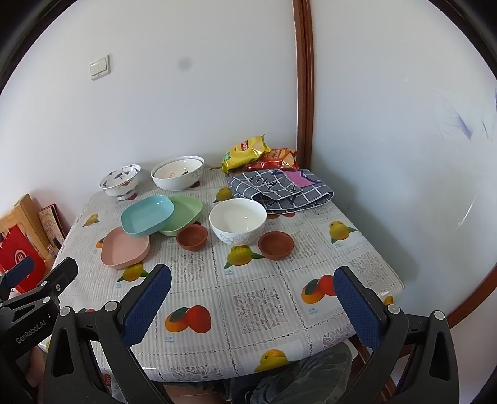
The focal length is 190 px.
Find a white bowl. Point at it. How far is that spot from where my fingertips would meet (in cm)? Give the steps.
Where the fingertips would meet: at (253, 264), depth ≈ 12.9 cm
White bowl: at (237, 220), depth ≈ 44.8 cm
Ahead = object depth − fingertip depth = 44.8 − 12.9 = 31.9 cm
Right of the fingertips ≈ -3.7 cm
Down from the fingertips ≈ -1.6 cm
Straight-line distance = √(ahead² + right² + down²) = √(31.9² + (-3.7)² + (-1.6)²) = 32.2 cm
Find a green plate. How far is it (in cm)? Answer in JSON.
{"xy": [187, 212], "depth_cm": 51.3}
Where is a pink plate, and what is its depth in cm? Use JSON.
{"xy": [123, 250], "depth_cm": 39.3}
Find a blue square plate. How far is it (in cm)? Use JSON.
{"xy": [145, 216], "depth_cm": 44.7}
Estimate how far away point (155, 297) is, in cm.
8.4
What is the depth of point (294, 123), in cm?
76.9
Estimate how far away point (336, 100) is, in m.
0.545
